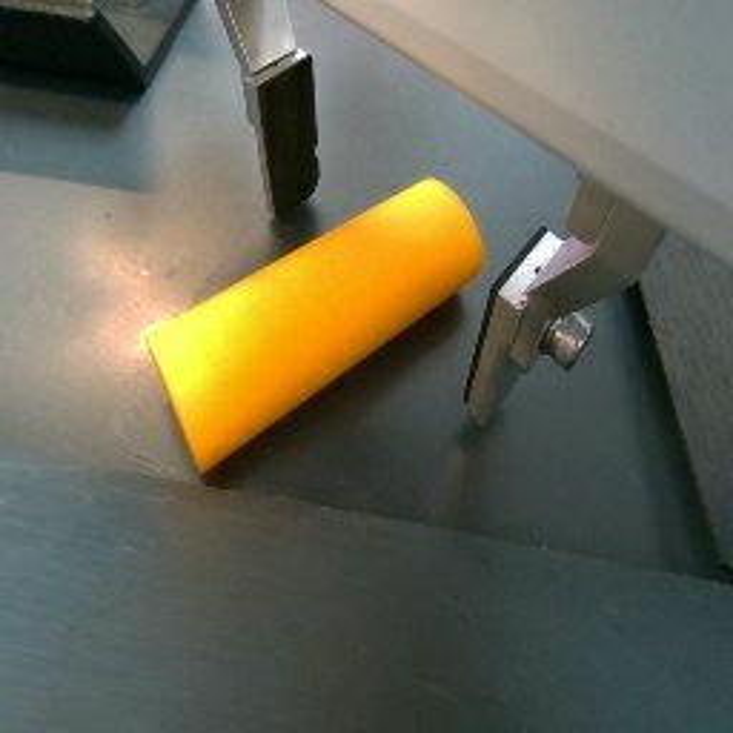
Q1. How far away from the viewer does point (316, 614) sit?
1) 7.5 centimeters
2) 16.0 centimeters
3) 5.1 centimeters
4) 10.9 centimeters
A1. 1

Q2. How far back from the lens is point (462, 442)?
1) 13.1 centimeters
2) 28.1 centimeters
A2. 1

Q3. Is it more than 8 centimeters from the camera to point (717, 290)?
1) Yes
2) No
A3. 1

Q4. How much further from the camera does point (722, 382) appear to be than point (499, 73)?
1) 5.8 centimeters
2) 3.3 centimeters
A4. 1

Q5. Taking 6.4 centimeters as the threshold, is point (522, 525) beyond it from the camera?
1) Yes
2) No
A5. 1

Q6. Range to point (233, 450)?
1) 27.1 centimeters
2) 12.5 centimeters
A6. 2

